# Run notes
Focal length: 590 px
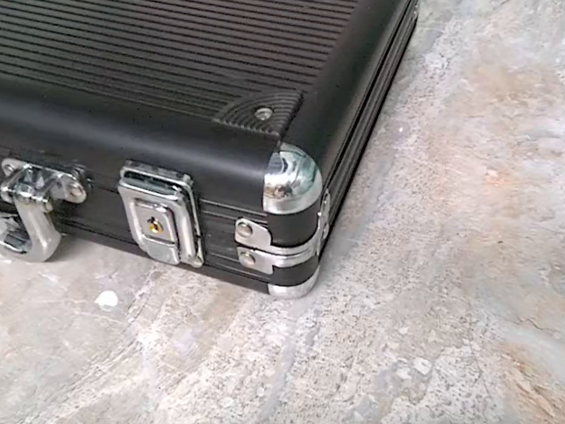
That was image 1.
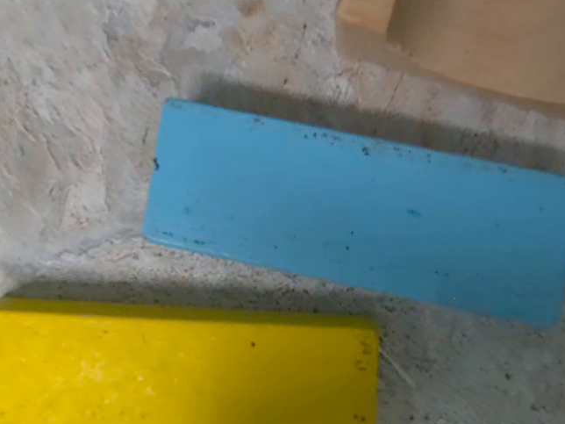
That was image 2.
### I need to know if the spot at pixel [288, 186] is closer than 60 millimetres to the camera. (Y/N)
N

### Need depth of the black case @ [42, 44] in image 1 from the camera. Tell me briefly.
Roughly 243 millimetres from the viewpoint.

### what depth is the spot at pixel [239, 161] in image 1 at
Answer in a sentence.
The spot at pixel [239, 161] in image 1 sits about 196 millimetres away.

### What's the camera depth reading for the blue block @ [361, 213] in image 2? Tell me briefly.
120 millimetres or so.

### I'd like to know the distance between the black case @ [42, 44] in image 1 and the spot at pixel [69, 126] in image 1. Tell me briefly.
roughly 55 millimetres

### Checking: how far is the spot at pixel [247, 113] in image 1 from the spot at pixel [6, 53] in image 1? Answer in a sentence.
I'd say 107 millimetres.

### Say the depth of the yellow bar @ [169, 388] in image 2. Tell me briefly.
Around 125 millimetres.

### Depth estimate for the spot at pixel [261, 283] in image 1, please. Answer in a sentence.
The depth is 227 millimetres.

